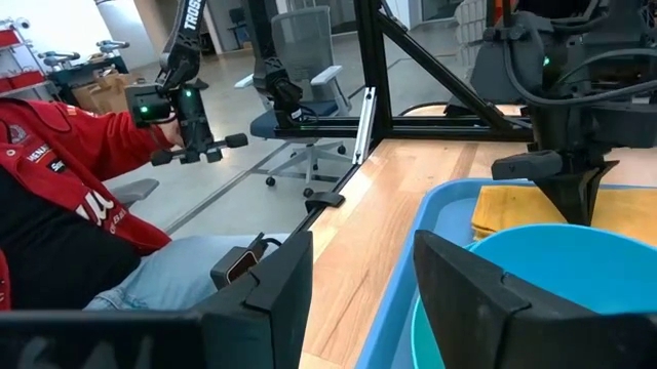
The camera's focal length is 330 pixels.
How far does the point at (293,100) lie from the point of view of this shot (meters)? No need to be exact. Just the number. 0.76
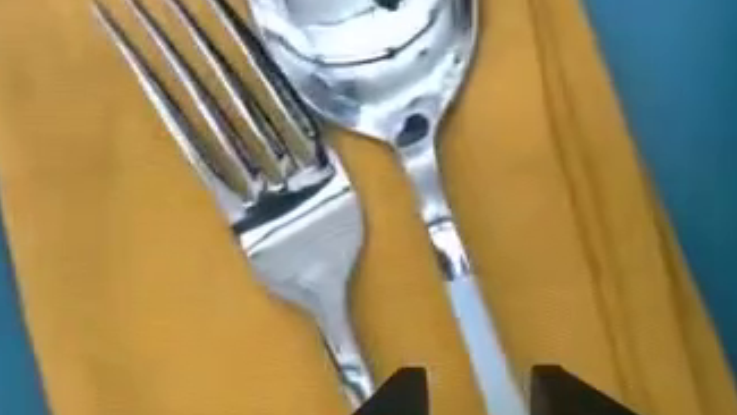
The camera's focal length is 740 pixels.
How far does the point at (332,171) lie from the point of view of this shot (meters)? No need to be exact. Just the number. 0.13
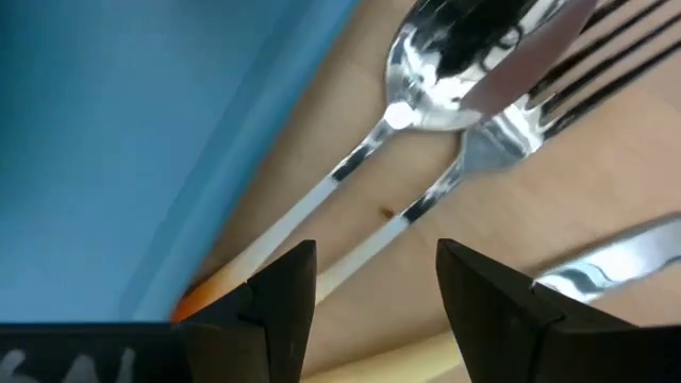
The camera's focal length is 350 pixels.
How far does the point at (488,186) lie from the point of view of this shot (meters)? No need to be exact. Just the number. 0.12
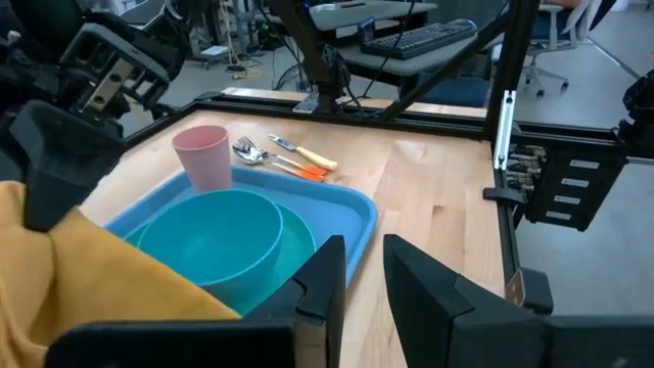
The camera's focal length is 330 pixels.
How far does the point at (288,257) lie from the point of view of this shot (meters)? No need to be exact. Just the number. 0.41
